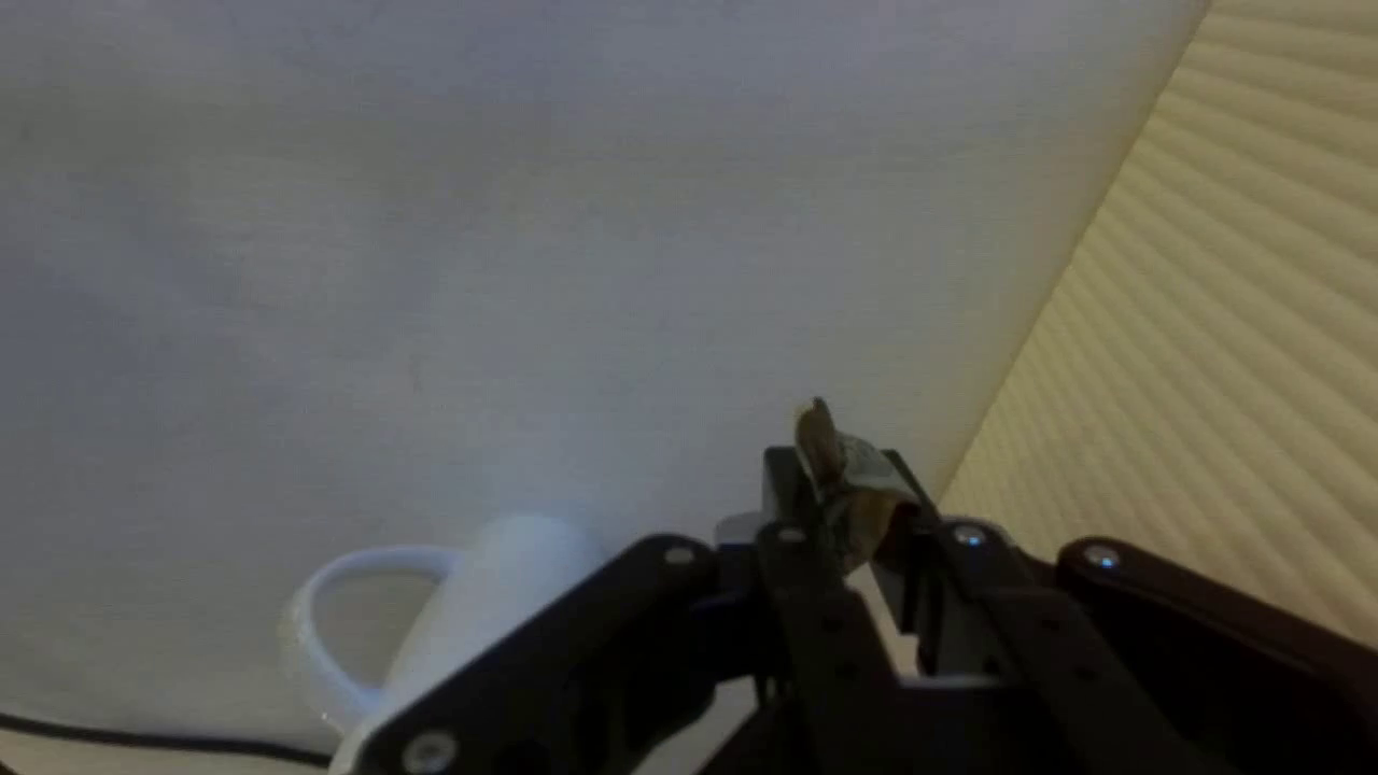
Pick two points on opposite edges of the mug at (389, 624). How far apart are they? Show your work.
Physical size ≈ 9.6 cm
Opposite edges: (303, 694), (525, 515)
Size in pixels = √((525 − 303)² + (694 − 515)²) = 285 px
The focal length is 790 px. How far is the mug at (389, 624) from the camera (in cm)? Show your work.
Distance from the camera = focal length × physical size / size in pixels = 790 × 9.6 / 285 = 26.6 cm
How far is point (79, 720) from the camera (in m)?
0.368
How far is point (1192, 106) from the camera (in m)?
0.193
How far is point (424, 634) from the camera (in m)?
0.236
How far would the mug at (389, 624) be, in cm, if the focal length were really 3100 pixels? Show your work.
Distance from the camera = focal length × physical size / size in pixels = 3100 × 9.6 / 285 = 104.4 cm
